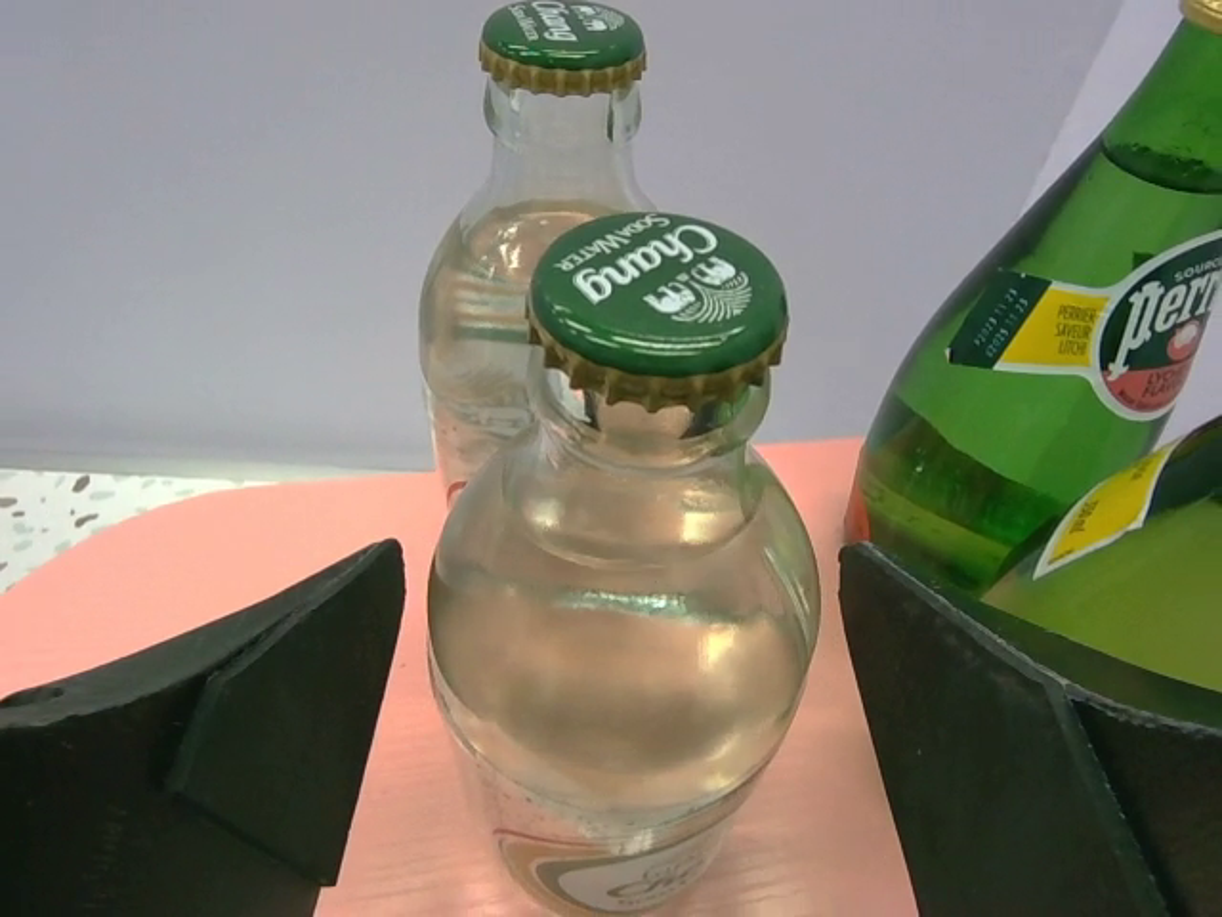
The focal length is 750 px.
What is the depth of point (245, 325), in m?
0.625
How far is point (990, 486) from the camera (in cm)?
19.1
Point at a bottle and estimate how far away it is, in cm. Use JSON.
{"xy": [1041, 381], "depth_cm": 17.1}
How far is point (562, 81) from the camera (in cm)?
12.0
